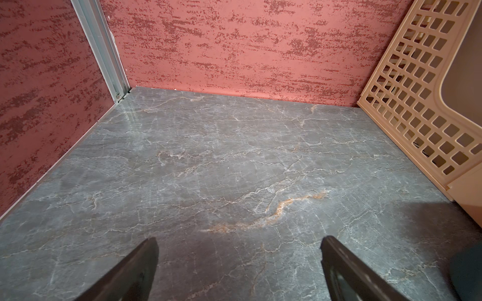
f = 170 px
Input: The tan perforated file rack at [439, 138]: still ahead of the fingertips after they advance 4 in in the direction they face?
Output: yes
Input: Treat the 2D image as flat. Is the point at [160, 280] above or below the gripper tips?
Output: below
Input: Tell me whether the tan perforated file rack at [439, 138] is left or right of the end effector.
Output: right
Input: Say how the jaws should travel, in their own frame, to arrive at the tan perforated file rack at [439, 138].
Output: right by 12.7 in, down by 0.8 in, forward by 7.4 in
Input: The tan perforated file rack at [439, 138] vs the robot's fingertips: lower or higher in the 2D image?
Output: higher
